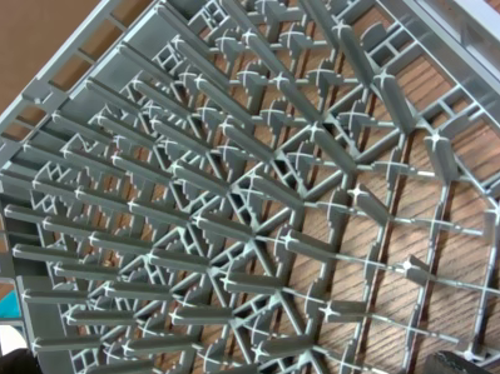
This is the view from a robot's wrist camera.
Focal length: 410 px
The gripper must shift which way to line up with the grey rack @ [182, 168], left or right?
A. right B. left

B.

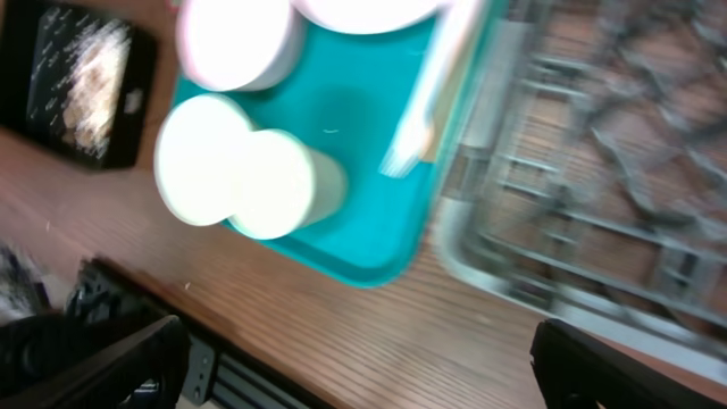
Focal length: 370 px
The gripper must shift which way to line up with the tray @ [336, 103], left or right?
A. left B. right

A.

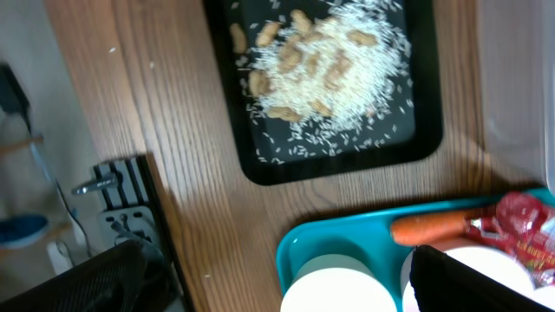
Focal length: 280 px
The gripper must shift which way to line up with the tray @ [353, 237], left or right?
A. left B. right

B.

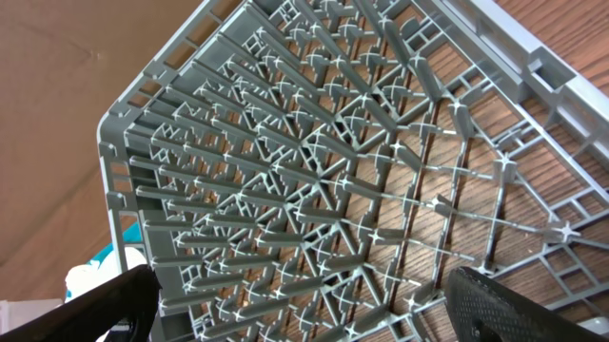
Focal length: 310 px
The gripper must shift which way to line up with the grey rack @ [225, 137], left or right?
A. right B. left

B.

